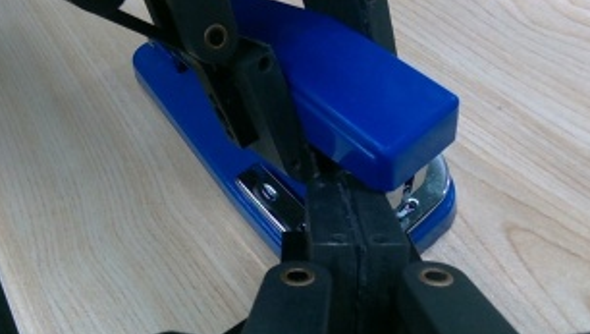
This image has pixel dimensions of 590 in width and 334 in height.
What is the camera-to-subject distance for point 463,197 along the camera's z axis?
136 mm

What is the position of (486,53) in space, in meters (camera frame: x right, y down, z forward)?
(0.081, -0.048, 0.175)

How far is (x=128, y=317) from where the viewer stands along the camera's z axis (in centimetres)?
12.1

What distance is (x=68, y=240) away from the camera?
0.14m

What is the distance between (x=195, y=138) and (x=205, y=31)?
0.231 feet

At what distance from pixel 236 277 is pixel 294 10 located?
0.08 m

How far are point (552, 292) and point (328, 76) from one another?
8.9cm

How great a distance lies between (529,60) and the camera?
171 millimetres

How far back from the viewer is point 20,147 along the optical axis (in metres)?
0.16

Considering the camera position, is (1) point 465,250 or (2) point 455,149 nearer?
(1) point 465,250

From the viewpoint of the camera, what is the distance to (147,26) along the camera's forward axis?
3.18 inches

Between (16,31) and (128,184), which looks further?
(16,31)

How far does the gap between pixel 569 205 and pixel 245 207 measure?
10.3cm

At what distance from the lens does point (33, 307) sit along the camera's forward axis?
4.92 inches

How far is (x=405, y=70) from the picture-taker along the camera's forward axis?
0.09m

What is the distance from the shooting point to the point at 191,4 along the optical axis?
0.253 ft

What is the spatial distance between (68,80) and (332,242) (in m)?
0.17

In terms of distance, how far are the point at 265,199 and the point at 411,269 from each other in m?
0.07

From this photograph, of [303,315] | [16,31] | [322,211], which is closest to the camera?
[303,315]

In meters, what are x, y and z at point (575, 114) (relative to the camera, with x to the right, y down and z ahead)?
(0.104, -0.019, 0.152)

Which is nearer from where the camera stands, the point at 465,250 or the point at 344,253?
the point at 344,253

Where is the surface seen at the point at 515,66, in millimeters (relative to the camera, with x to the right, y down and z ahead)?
(90, -41, 169)

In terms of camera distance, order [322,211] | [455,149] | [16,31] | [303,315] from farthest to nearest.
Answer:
[16,31] > [455,149] > [322,211] > [303,315]
